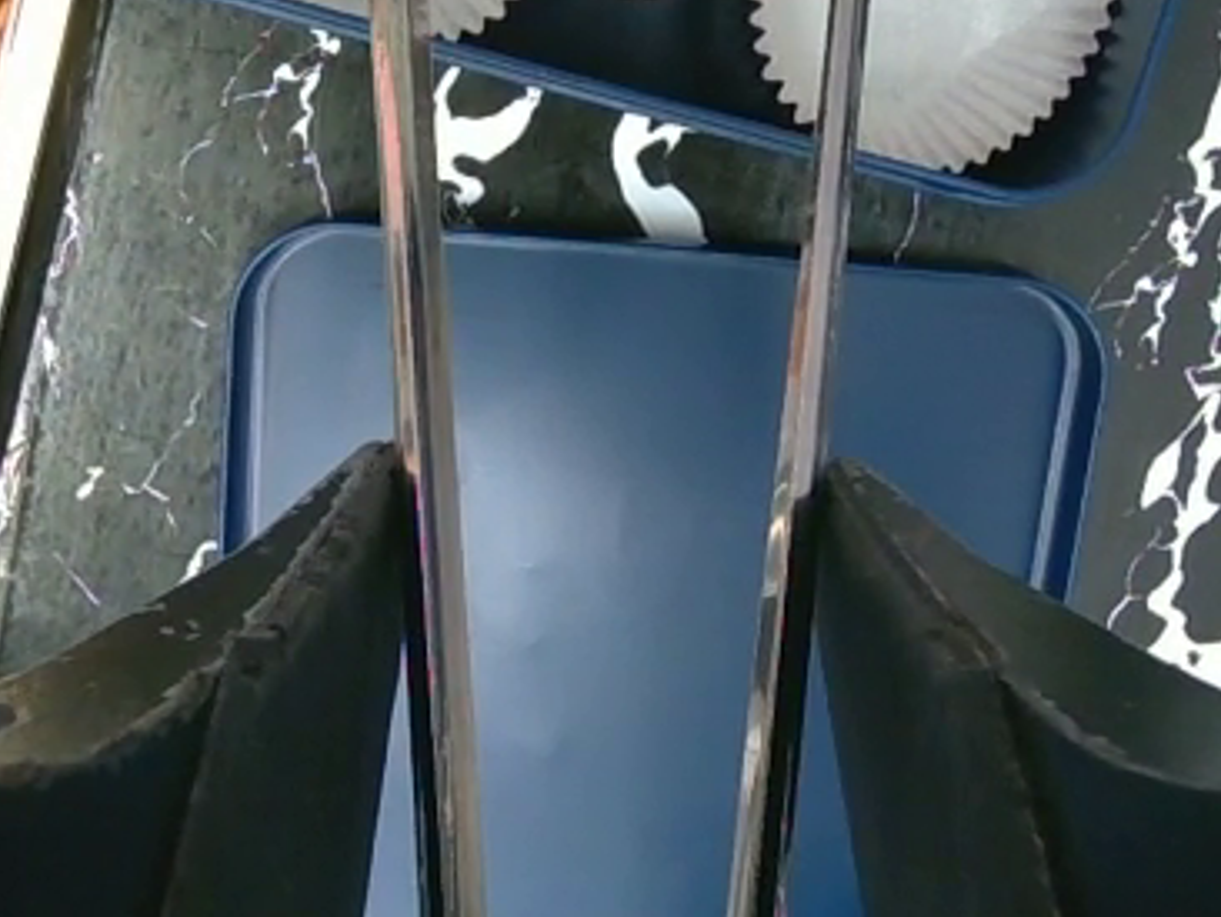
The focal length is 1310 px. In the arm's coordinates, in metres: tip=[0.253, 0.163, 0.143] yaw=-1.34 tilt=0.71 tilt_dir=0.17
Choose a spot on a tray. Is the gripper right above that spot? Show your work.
Tray: at (618, 365)
Where the gripper would land: (586, 300)
Offset right in the picture ~ 0.007 m
Offset up in the picture ~ -0.015 m
Picture right, in the arm's axes = (cos(yaw), sin(yaw)) = (cos(-1.34), sin(-1.34)) = (0.229, -0.973)
Picture up, in the arm's axes = (-sin(yaw), cos(yaw)) = (0.973, 0.229)
Move = offset right * picture right + offset up * picture up = 0.007 * (0.229, -0.973) + (-0.015) * (0.973, 0.229) = (-0.013, -0.010) m
New position = tip + move = (0.253, 0.163) + (-0.013, -0.010) = (0.240, 0.153) m
Distance to move = sqrt((-0.013)**2 + (-0.010)**2) = 0.016 m
Lined up (within 0.02 m)? 0.016 < 0.02, so yes
